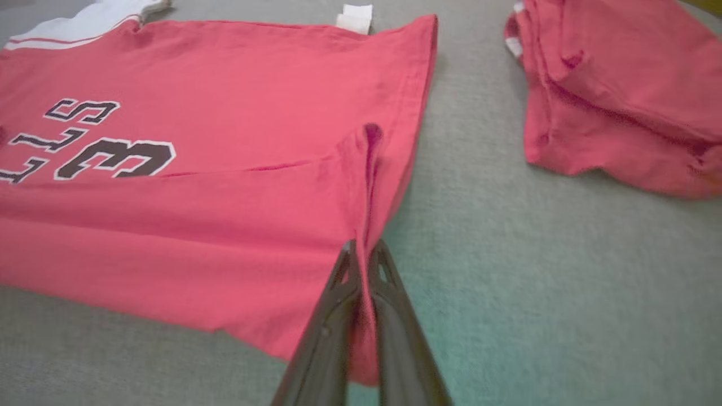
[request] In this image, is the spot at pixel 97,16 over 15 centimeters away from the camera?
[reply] Yep
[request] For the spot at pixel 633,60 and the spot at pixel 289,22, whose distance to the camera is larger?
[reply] The spot at pixel 289,22
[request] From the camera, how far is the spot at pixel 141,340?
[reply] 14.3 centimeters
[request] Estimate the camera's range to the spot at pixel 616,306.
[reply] 13.3 centimeters
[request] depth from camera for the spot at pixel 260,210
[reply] 14.6 centimeters
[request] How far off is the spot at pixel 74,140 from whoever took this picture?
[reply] 18.5 centimeters
